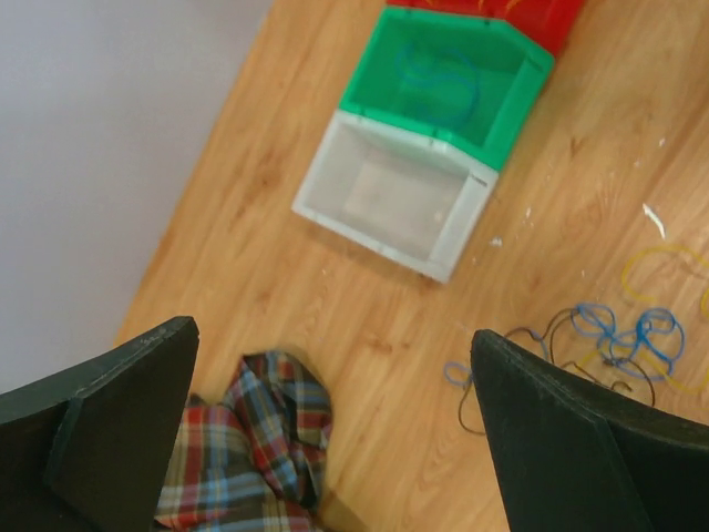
### Could you estimate how far the green bin at (x=521, y=100) is from the camera? (Unit: centimetres) A rough figure will do.
47 cm

### Now determine: the point at (x=561, y=184) or the point at (x=565, y=385), which is farther from the camera?
the point at (x=561, y=184)

### Is the separation between the plaid cloth at (x=267, y=442) and the camera under 100 cm?
yes

### How far is the point at (x=17, y=116) from me, looking through this camera? (Unit: centimetres) A rough figure will do.
53 cm

### how far away is the green bin at (x=521, y=100) from the plaid cloth at (x=267, y=442)
(Unit: centimetres) A rough figure will do.
44 cm

### The point at (x=81, y=109) is how far from the camera? (Unit: centimetres) A rough figure will do.
58 cm

### Estimate the distance between the camera and the point at (x=104, y=375). (Unit: centimetres) A rough figure will do.
9 cm

### Is the point at (x=456, y=277) less than 20 cm out from the lens?
no

